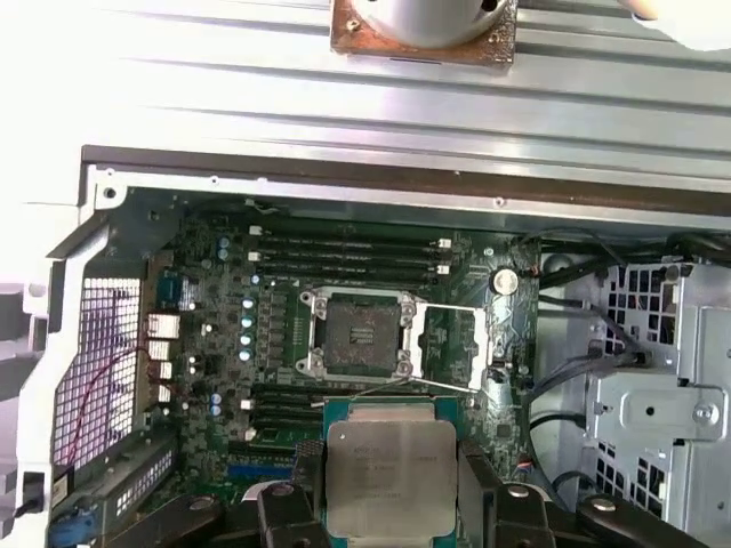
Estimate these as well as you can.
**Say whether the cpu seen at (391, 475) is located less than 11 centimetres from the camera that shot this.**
no

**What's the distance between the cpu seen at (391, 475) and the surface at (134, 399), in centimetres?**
25.0 centimetres

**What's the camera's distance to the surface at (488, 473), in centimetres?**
12.6 centimetres

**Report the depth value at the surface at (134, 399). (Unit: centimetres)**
32.5 centimetres

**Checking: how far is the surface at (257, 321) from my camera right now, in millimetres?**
364 millimetres

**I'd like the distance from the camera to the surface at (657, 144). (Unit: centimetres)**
40.0 centimetres

